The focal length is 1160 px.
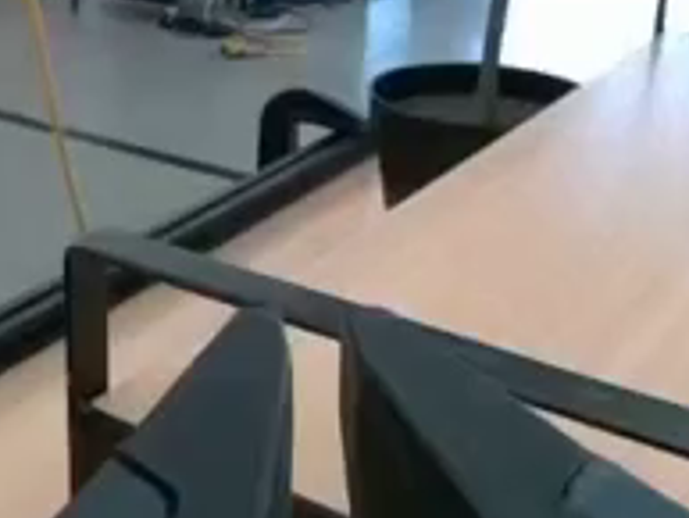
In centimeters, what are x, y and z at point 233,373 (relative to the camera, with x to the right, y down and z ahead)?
(-0.9, 0.9, 9.0)

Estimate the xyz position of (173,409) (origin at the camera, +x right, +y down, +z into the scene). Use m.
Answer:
(-0.012, 0.011, 0.083)

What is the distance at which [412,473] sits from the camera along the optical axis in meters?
0.083

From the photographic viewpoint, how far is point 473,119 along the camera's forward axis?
62.2cm

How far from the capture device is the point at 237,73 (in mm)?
3945

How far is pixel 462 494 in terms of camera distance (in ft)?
0.241

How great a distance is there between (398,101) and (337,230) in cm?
8.0

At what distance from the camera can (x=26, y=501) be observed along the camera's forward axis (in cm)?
43.1

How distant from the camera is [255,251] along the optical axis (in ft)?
2.076

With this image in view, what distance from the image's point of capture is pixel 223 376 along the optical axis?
3.53 inches

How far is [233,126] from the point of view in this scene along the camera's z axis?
342.9cm

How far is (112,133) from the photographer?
10.892ft

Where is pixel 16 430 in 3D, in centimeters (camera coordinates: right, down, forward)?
(-13.6, 7.0, 47.2)
